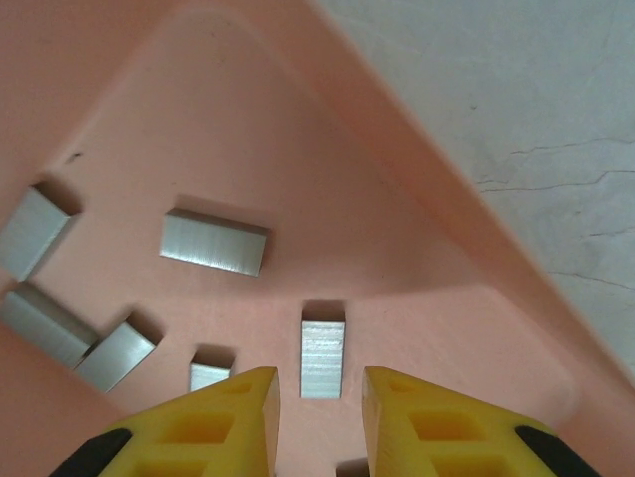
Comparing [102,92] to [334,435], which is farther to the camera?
[334,435]

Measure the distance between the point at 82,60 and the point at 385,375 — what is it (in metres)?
0.093

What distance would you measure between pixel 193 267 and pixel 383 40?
77mm

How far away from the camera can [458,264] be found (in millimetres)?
110

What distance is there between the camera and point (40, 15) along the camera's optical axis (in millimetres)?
67

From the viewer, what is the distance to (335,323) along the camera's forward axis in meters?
0.113

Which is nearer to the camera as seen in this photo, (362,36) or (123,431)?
(123,431)

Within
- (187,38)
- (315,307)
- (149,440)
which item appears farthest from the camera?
(315,307)

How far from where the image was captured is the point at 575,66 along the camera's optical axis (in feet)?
0.311

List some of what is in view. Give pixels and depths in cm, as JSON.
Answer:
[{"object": "salmon-pink tray", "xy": [299, 128], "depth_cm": 9.9}]

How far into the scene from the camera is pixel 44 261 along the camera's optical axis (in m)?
0.110

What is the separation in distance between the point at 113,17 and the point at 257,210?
0.053 metres

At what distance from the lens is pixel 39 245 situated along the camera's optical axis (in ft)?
0.344

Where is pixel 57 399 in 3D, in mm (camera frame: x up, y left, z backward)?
(-49, 79, -117)

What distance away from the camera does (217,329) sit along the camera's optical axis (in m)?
0.118

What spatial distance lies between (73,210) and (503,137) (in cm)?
11.5

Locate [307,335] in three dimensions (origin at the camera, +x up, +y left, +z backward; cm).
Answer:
(-2.8, 0.3, -11.4)

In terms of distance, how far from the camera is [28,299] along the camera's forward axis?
4.39 inches
